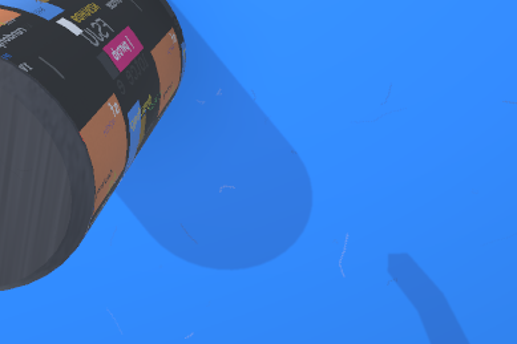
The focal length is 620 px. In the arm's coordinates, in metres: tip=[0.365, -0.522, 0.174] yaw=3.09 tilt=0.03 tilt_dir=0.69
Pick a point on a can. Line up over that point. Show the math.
Can: at (31, 117)
Going straight down, the gripper lands at: (336, 12)
Gap right in the picture: about -0.071 m
Gap up in the picture: about 0.004 m
Picture right, in the arm's axes = (cos(yaw), sin(yaw)) = (cos(3.09), sin(3.09)) = (-0.999, 0.052)
Picture up, in the arm's axes = (-sin(yaw), cos(yaw)) = (-0.052, -0.999)
Move = gap right * picture right + gap up * picture up = -0.071 * (-0.999, 0.052) + 0.004 * (-0.052, -0.999) = (0.071, -0.008) m
New position = tip + move = (0.365, -0.522) + (0.071, -0.008) = (0.436, -0.530) m
Distance to move = sqrt(0.071^2 + (-0.008)^2) = 0.071 m
Lined up to begin with (within 0.02 m)? 0.071 >= 0.02, so no
